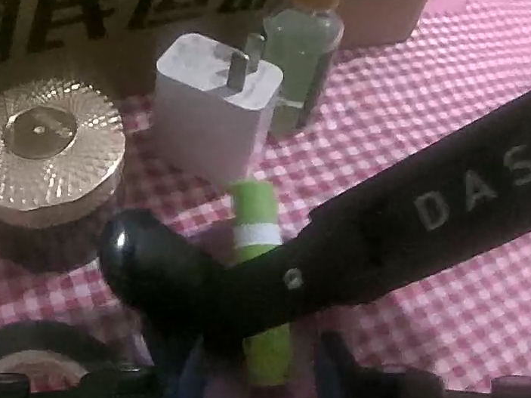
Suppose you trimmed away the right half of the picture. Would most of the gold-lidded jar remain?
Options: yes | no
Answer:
yes
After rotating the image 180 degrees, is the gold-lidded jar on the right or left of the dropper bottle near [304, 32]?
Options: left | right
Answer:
right
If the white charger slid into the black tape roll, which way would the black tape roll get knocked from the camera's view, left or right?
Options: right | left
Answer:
left
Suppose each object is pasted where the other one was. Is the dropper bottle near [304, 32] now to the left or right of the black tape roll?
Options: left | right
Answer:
left
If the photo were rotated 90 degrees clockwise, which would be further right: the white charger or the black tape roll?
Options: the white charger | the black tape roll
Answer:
the white charger
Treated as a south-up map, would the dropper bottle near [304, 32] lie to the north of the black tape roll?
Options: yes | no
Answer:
no
